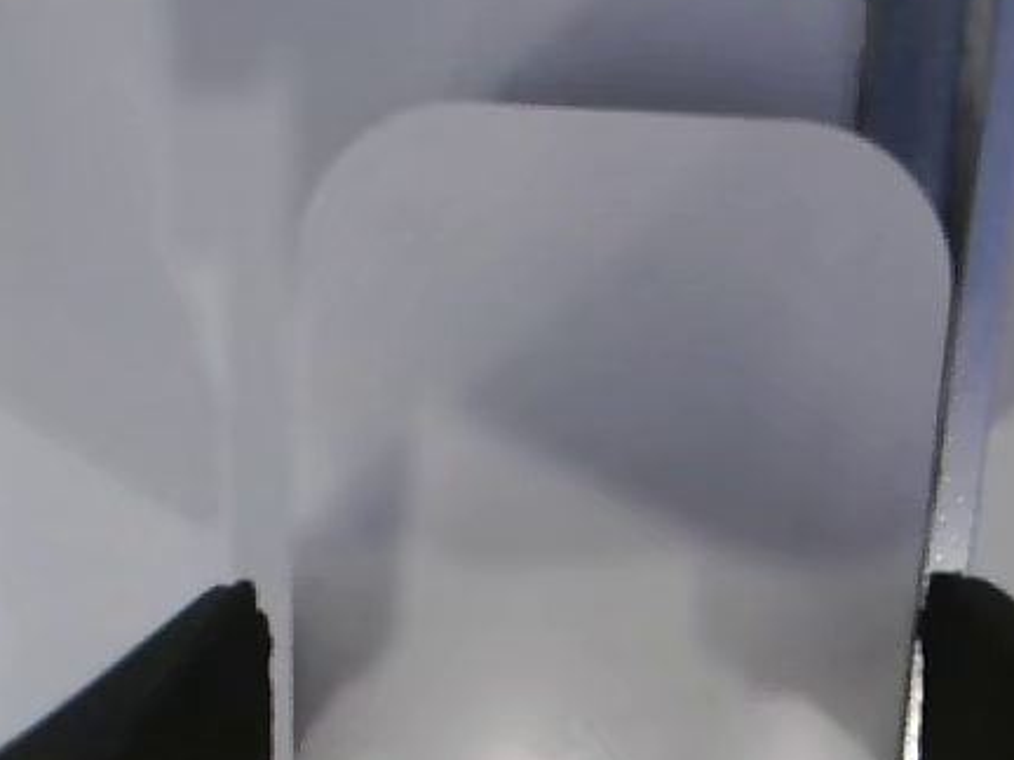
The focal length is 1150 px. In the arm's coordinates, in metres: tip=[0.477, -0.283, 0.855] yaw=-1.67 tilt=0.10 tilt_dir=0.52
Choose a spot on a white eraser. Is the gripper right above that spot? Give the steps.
White eraser: at (618, 592)
Spot straight below the gripper: (588, 651)
Offset right in the picture: about 0.003 m
Offset up in the picture: about 0.010 m
Picture right, in the arm's axes = (cos(yaw), sin(yaw)) = (cos(-1.67), sin(-1.67)) = (-0.099, -0.995)
Picture up, in the arm's axes = (-sin(yaw), cos(yaw)) = (0.995, -0.099)
Move = offset right * picture right + offset up * picture up = 0.003 * (-0.099, -0.995) + 0.010 * (0.995, -0.099) = (0.010, -0.004) m
Goal = tip + move = (0.477, -0.283) + (0.010, -0.004) = (0.487, -0.287) m
Distance to move = sqrt(0.010^2 + (-0.004)^2) = 0.011 m
Lined up (within 0.02 m)? 0.011 < 0.02, so yes
